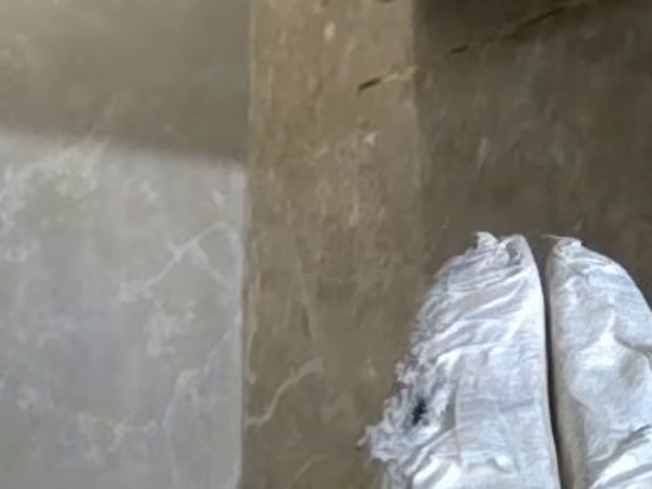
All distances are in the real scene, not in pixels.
> Report the point-to-point distance between the spot at pixel column 175, row 173 and the spot at pixel column 116, row 107.
6.2 centimetres
> How far off is the spot at pixel column 361, row 134 from whoever took this picture?
74.1 centimetres
> what is distance of the spot at pixel column 532, row 163 to the camera
59.2 centimetres
> How distant is the spot at pixel column 138, row 66 from the spot at pixel column 170, row 32?
4.1 centimetres
> Depth estimate for the spot at pixel column 55, row 176, please.
78.4 centimetres
